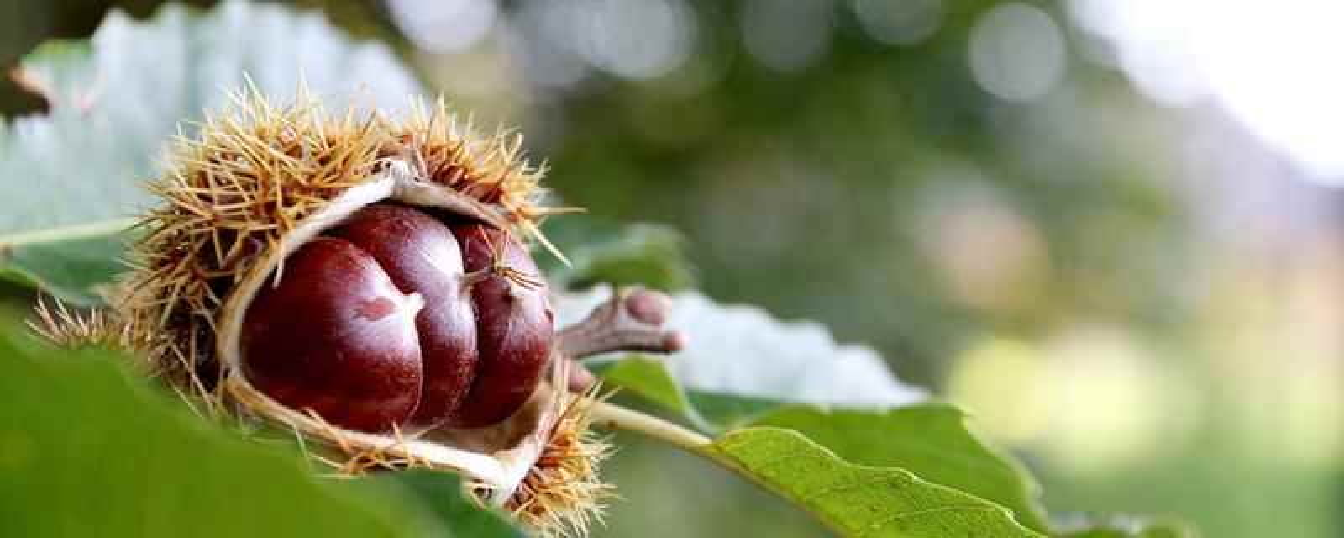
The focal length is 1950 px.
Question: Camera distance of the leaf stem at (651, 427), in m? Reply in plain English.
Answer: Looking through the camera, the leaf stem at (651, 427) is about 0.30 metres away.

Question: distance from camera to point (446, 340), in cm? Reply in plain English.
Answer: Point (446, 340) appears at a camera distance of 26 centimetres.

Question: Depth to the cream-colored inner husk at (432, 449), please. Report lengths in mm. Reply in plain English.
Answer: Looking through the camera, the cream-colored inner husk at (432, 449) is about 264 millimetres away.

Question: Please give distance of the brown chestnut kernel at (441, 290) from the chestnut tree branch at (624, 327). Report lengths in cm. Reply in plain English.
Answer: A straight line from the brown chestnut kernel at (441, 290) to the chestnut tree branch at (624, 327) would be 4 centimetres long.

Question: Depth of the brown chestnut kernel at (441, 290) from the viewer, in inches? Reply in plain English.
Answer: Seen from the camera, the brown chestnut kernel at (441, 290) lies at a depth of 10 inches.

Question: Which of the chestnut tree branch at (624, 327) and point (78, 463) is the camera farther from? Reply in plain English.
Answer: When the chestnut tree branch at (624, 327) and point (78, 463) are compared by camera distance, the farther is the chestnut tree branch at (624, 327).

